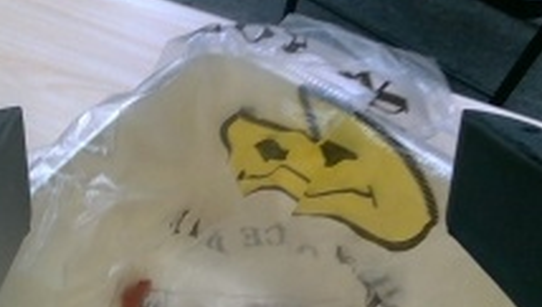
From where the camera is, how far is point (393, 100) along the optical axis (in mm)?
214

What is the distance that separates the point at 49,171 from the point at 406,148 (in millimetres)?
125

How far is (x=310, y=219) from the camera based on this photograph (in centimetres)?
27.0

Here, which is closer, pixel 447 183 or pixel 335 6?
pixel 447 183

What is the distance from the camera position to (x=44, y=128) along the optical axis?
14.45 inches

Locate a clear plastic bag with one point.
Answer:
[312,168]

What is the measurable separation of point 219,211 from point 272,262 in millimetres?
41

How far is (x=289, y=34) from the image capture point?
21.8 centimetres

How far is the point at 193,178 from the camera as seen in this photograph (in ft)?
0.903

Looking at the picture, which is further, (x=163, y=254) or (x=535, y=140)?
(x=163, y=254)

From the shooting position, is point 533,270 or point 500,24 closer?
point 533,270

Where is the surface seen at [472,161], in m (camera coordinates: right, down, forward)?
(0.034, 0.001, 0.101)

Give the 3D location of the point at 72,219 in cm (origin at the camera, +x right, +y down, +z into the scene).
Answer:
(-7.3, 2.4, 19.8)

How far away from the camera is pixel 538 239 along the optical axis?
8.8 cm

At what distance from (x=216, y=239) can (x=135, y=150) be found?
0.107 metres

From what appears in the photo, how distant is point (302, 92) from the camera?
0.209 m

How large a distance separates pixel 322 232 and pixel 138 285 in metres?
0.106

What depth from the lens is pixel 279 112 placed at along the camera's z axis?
0.218m
